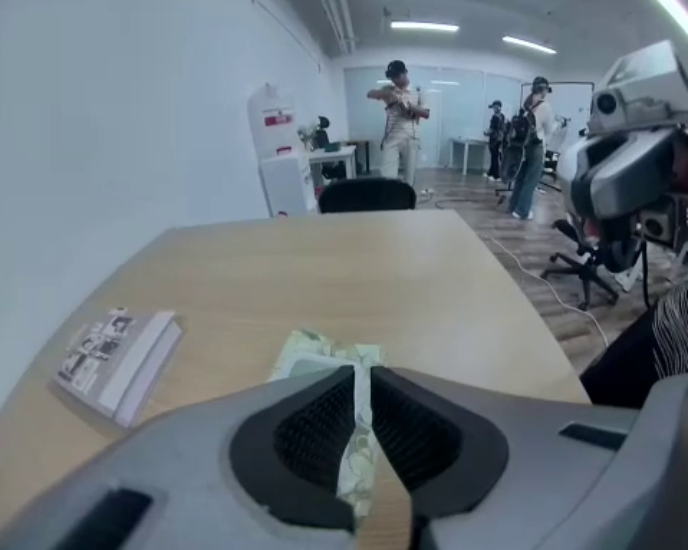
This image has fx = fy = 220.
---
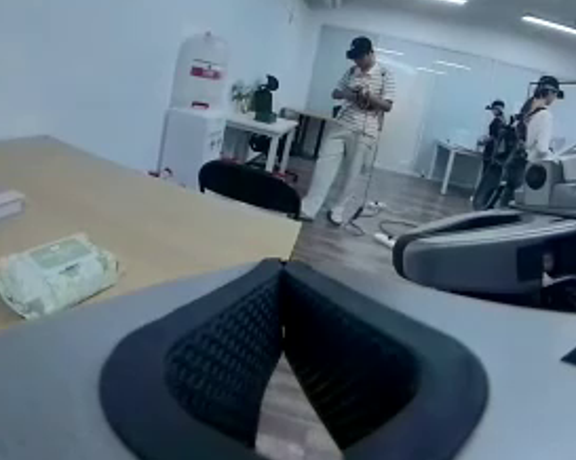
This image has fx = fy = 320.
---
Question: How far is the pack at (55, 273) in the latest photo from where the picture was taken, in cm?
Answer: 40.9 centimeters

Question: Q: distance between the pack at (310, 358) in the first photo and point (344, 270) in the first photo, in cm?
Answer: 22.6 centimeters

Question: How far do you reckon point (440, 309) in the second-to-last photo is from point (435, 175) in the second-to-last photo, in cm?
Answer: 463.7 centimeters

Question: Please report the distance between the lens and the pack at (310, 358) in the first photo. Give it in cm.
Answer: 19.0 centimeters

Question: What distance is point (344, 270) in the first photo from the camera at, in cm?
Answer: 39.9 centimeters

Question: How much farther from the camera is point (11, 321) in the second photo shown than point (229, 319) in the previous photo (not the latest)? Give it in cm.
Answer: 5.2 centimeters

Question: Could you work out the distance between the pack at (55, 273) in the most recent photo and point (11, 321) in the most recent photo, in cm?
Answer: 9.3 centimeters

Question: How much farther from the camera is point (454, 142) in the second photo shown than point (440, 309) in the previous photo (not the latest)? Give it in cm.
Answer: 467.3 centimeters

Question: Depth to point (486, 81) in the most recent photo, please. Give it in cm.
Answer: 445.6 centimeters

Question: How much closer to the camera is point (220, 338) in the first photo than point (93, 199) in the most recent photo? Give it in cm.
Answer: 44.8 centimeters

